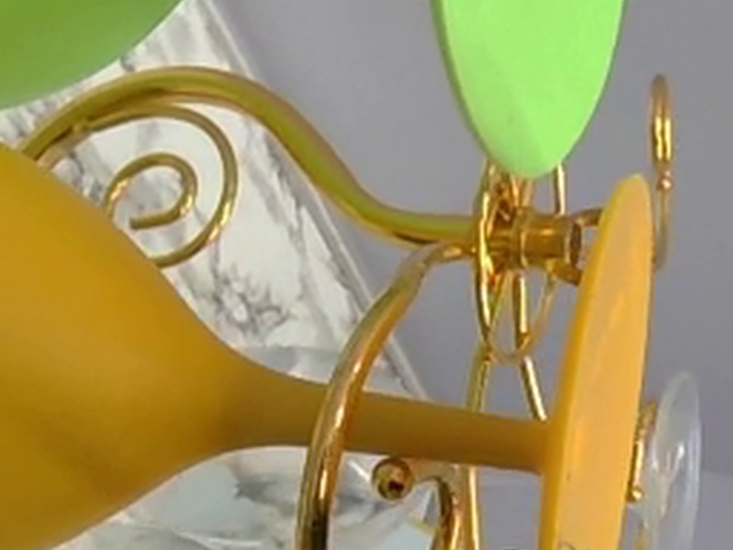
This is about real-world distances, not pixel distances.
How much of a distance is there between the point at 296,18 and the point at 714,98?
0.256 meters

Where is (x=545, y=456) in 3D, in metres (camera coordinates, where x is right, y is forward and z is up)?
(0.023, 0.146, -0.024)

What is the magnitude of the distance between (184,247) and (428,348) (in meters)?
0.340

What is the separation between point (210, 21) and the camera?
2.346 feet

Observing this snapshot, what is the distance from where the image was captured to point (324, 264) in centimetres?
84.7

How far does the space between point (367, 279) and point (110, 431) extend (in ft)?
2.461

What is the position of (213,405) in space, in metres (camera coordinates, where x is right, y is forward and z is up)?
(-0.021, 0.162, -0.018)

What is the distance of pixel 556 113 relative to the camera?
174 millimetres

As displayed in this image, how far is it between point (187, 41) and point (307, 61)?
8.3cm

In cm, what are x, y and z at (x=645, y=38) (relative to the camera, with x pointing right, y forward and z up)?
(15.4, 62.3, 13.1)

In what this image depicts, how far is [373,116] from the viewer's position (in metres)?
0.762

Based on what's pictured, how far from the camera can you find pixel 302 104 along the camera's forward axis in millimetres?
781

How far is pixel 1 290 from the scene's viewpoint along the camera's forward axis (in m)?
0.154

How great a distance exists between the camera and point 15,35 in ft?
0.695

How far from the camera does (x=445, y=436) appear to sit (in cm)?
15.1

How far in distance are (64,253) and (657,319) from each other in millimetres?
716

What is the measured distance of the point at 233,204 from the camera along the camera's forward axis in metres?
0.729
